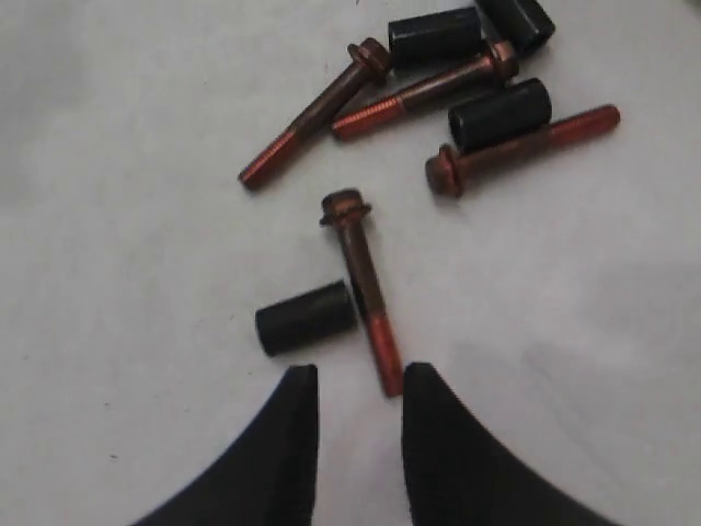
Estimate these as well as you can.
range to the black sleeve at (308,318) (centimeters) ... 19.0
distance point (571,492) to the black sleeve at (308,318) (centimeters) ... 10.9
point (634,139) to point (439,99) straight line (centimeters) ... 7.5
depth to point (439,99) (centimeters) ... 21.2
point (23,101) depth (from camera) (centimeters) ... 22.2
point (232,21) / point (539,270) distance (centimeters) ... 15.7
